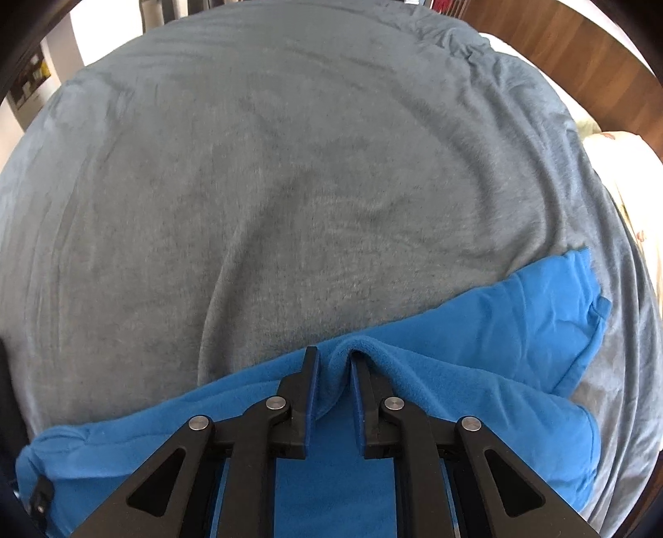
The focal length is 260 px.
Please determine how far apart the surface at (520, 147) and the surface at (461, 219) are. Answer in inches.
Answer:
About 7 inches
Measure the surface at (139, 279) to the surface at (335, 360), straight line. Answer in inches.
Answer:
About 5 inches
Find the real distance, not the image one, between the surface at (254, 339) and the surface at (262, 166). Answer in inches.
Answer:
About 5 inches
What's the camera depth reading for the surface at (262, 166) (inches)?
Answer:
About 6 inches
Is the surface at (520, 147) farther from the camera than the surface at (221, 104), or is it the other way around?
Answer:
The surface at (520, 147)
